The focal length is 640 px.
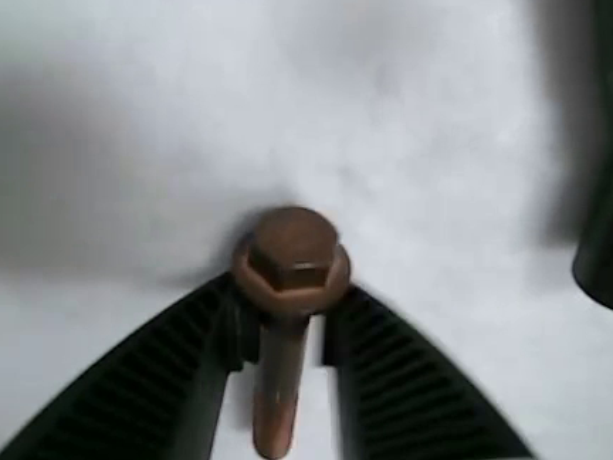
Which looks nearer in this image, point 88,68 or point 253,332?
point 88,68

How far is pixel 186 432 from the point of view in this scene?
0.094 meters

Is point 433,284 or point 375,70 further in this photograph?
point 433,284

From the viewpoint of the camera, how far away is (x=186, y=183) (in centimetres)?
11.2

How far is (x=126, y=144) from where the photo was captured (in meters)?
0.106

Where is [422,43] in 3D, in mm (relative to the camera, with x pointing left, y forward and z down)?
(-18, 99, -29)

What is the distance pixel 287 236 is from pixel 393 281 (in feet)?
0.100

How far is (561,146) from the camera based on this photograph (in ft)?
0.374

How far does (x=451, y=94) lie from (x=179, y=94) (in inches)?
1.75

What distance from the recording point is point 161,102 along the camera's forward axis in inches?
3.99

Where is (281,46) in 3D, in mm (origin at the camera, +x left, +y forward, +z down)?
(4, 97, -28)

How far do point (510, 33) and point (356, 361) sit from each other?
0.057 meters

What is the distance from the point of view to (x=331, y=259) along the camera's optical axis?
11.1 cm

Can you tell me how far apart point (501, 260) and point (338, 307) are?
36mm

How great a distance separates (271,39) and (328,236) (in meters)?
0.036

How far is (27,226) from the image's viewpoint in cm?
11.5

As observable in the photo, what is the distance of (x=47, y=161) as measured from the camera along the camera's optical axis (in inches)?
4.19

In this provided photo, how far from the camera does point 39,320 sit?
13.0 centimetres

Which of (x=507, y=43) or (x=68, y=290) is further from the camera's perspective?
(x=68, y=290)

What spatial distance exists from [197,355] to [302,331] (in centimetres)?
2.6

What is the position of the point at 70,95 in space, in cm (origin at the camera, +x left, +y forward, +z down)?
(3.7, 9.9, -2.1)
